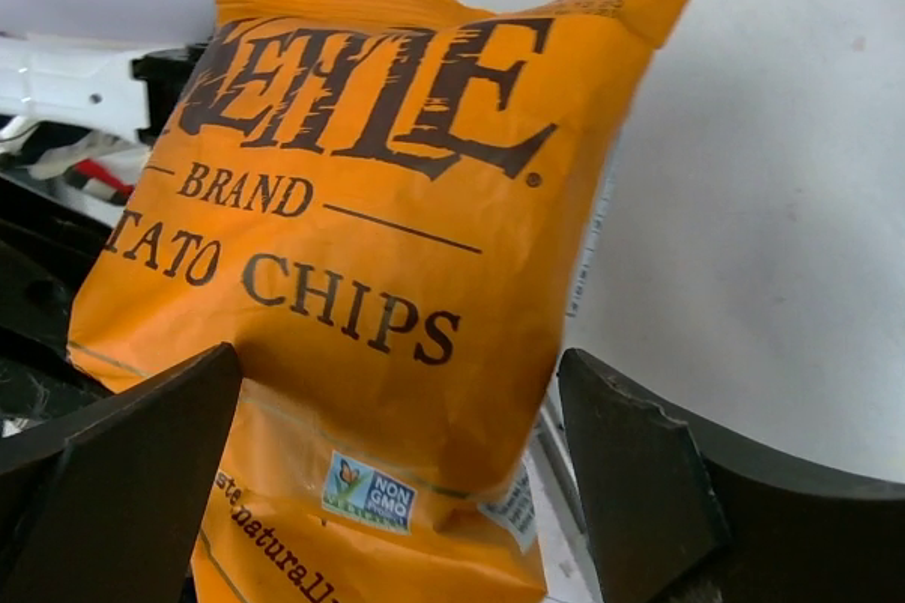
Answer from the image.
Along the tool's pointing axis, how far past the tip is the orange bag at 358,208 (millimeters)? 21
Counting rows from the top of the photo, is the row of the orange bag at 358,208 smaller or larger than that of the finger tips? Smaller.
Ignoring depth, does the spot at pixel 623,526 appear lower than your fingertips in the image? Yes.
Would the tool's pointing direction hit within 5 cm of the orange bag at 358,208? Yes.
